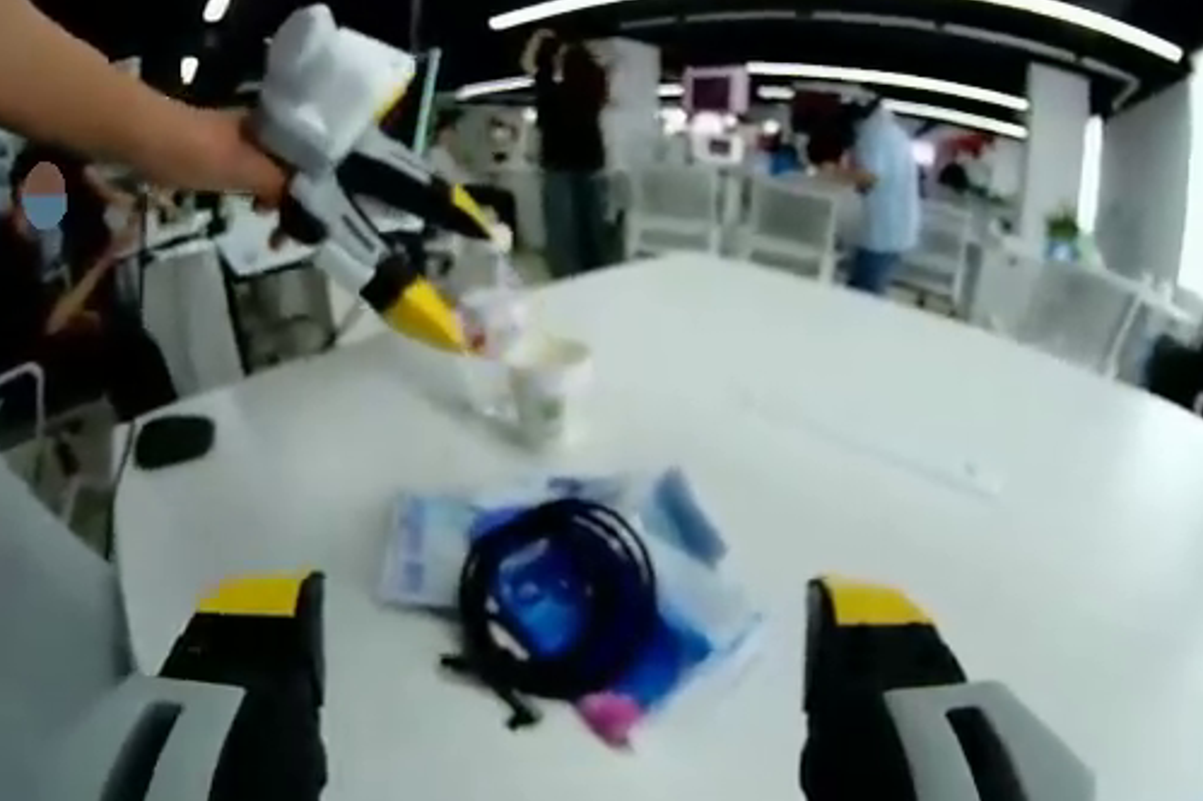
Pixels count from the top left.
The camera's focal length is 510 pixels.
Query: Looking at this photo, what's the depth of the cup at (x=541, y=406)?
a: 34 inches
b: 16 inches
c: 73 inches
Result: b
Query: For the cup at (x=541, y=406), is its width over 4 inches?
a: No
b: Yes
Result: a
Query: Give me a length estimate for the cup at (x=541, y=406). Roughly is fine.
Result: 4 inches
